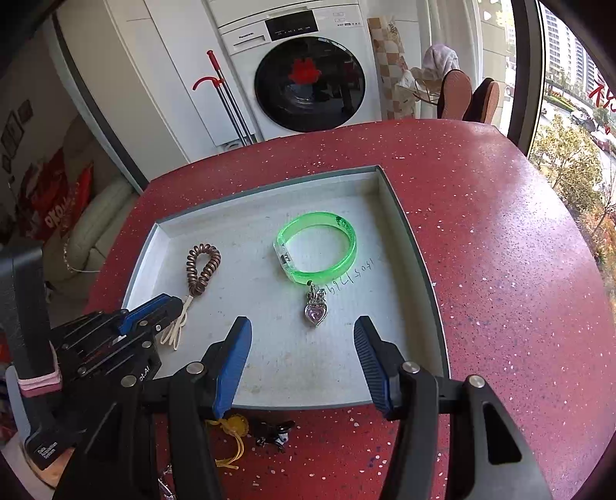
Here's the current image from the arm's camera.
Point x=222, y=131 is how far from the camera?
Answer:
103.8 cm.
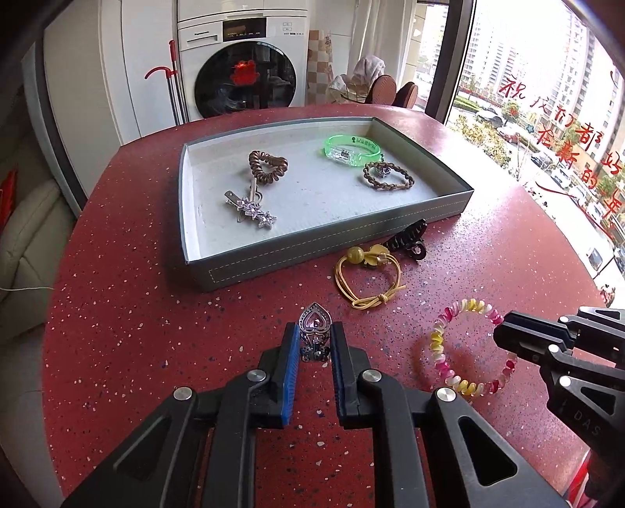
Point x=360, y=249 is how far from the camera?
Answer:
18.5 cm.
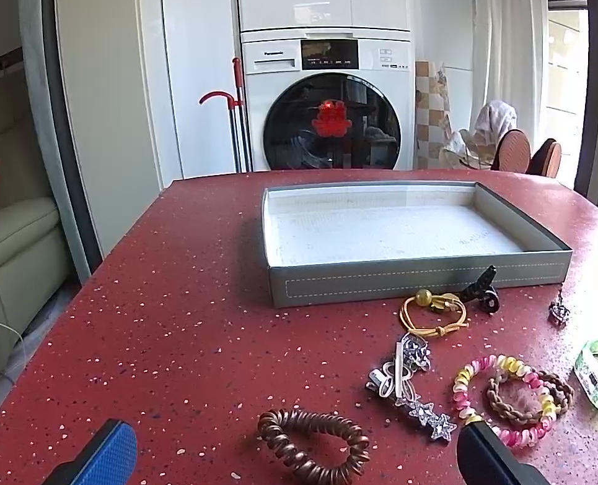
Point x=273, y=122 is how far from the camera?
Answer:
131.4 cm.
